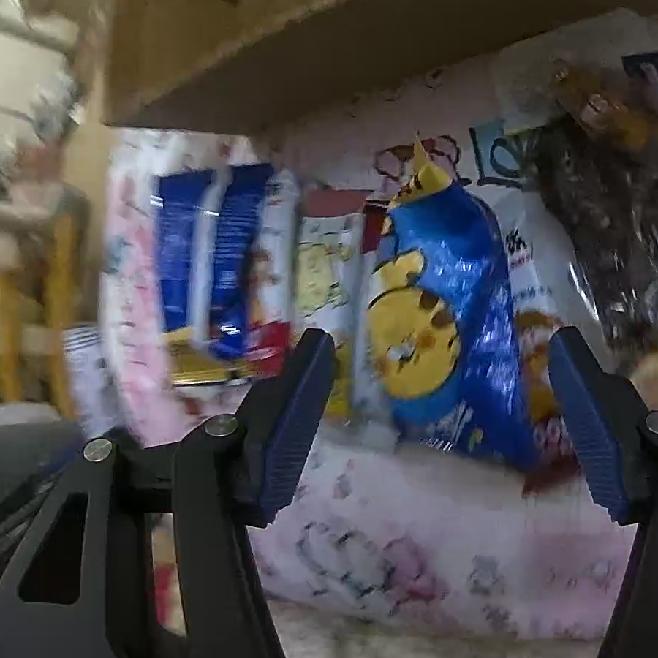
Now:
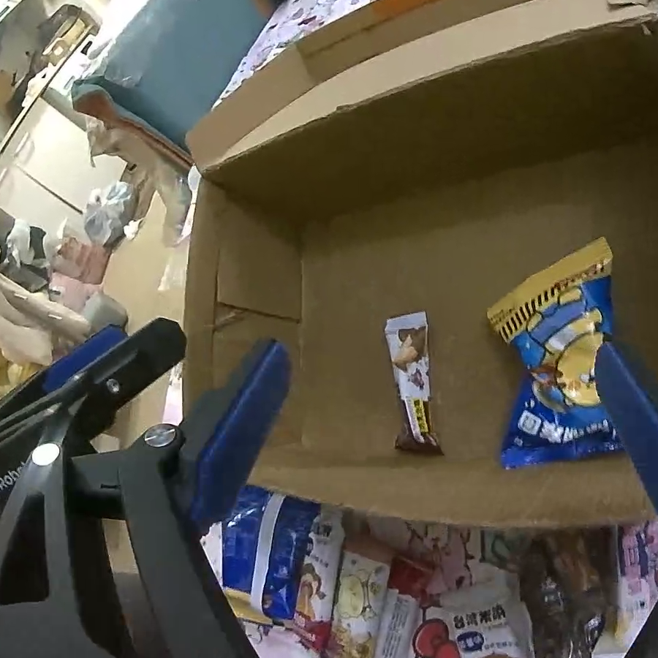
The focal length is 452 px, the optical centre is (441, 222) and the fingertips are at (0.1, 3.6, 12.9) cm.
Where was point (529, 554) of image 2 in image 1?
[543, 139]
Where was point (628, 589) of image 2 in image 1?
out of view
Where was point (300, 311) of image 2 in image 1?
out of view
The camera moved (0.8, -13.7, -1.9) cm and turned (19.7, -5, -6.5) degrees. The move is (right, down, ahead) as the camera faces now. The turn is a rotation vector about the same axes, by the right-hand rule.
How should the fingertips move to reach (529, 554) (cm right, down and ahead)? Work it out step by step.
In image 1: (543, 139)
Lens distortion: too large to triangulate
Estimated depth ≈ 18.0 cm
Right of the camera ≈ 4.5 cm
Down from the camera ≈ 16.8 cm
From the fingertips = (right, down, depth) - fingertips = (4.5, 16.8, 18.0) - (0.1, 3.6, 12.9) = (4.4, 13.2, 5.1) cm
If I closed now, would that point be between the fingertips? no
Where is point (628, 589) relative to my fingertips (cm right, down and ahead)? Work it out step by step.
In image 1: out of view, so can't triangulate
Estimated depth ≈ 14.0 cm
Right of the camera ≈ 8.5 cm
Down from the camera ≈ 16.6 cm
From the fingertips = (right, down, depth) - fingertips = (8.5, 16.6, 14.0) - (0.1, 3.6, 12.9) = (8.4, 13.0, 1.1) cm
If I closed now, would that point be between the fingertips? no
